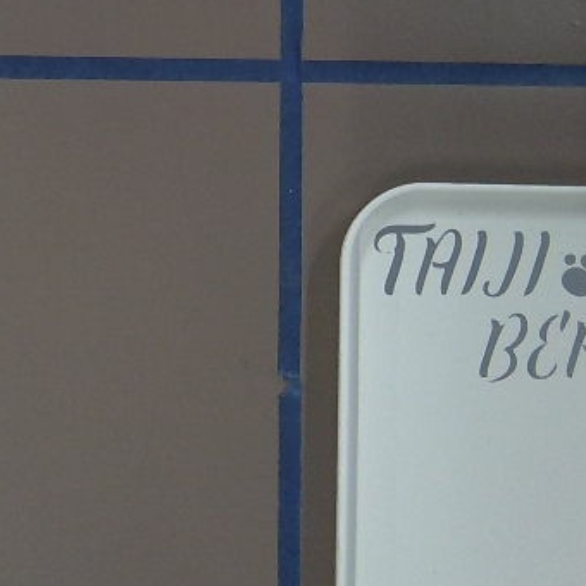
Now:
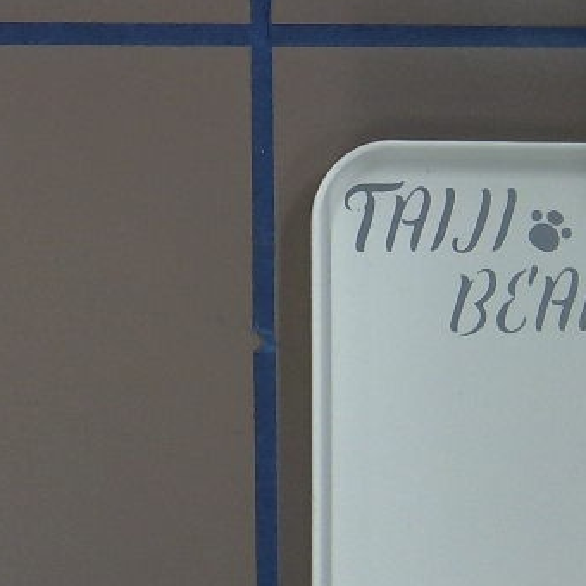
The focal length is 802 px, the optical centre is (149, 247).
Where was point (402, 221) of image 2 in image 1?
[432, 264]
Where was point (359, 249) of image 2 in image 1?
[388, 292]
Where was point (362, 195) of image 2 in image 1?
[392, 237]
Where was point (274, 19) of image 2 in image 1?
[305, 55]
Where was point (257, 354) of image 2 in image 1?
[282, 397]
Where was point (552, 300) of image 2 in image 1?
[584, 346]
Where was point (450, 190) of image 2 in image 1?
[482, 233]
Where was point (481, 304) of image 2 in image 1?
[512, 349]
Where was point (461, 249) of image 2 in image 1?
[492, 292]
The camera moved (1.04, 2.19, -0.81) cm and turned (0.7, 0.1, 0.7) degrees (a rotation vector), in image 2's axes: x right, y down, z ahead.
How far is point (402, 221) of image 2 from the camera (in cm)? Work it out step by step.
Match in image 1: (432, 264)
Lens distortion: small
Corrected for the turn = (432, 264) rotated by (-0.7, -0.1, -0.7) degrees = (431, 270)
Shift in y = 270 - 221 = 49 px
Pixels from centre = 270 - 247 = 23 px
Depth = (focal length * move down - pixels from centre * move ahead) / shift = (802 * 2.19 - 23 * (-0.81)) / 49 = (1756.38 - (-18.63)) / 49 = 1775.01 / 49 = 36.2 cm
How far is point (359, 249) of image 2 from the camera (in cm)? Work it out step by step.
Match in image 1: (388, 292)
Lens distortion: small
Corrected for the turn = (388, 292) rotated by (-0.7, -0.1, -0.7) degrees = (387, 299)
Shift in y = 299 - 249 = 50 px
Pixels from centre = 299 - 247 = 52 px
Depth = (focal length * move down - pixels from centre * move ahead) / shift = (802 * 2.19 - 52 * (-0.81)) / 50 = (1756.38 - (-42.12)) / 50 = 1798.5 / 50 = 36.0 cm
